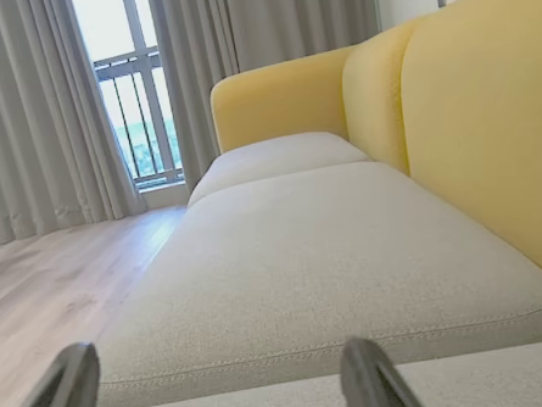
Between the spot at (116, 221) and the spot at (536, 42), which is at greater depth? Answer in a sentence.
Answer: The more distant is the spot at (116, 221).
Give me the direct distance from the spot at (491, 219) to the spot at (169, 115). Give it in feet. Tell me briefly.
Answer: Around 10.2 feet.
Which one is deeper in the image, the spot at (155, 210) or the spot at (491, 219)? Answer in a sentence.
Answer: The spot at (155, 210) is deeper.
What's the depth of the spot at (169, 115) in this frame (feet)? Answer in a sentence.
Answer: It's about 12.6 feet away.
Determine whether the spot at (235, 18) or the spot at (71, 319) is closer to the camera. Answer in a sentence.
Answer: The spot at (71, 319) is in front.
